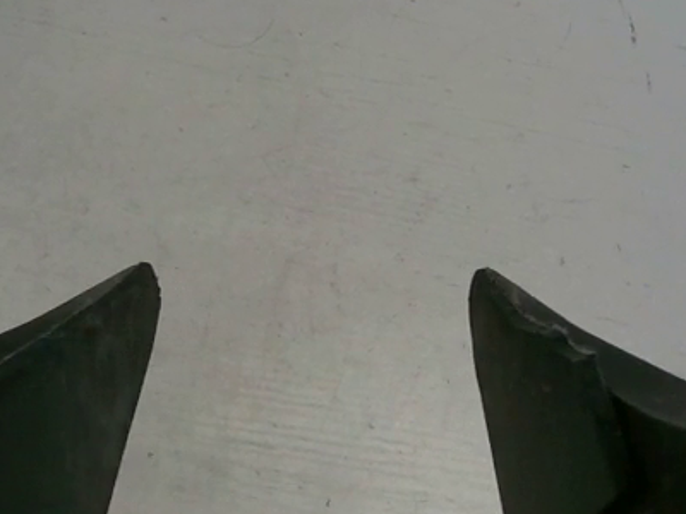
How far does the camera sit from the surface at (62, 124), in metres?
0.315 m
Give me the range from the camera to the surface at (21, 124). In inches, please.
12.3 in
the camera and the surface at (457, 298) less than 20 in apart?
yes
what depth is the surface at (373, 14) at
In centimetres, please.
36.4 cm
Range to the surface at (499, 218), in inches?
12.7 in
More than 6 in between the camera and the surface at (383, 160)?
yes
